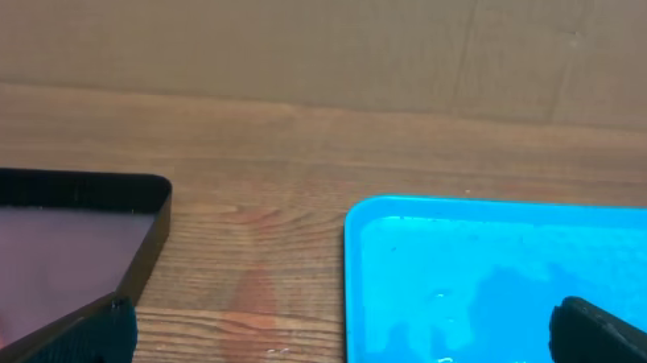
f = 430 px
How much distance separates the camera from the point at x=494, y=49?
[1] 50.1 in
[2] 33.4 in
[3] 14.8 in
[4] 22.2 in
4
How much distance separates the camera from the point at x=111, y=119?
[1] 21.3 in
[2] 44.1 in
1
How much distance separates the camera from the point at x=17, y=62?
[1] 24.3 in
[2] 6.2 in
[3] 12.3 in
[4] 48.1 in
1
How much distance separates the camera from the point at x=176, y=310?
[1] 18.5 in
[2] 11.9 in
2
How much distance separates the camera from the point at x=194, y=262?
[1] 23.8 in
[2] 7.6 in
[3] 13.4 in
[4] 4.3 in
3
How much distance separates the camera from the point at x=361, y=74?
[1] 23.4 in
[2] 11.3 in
1
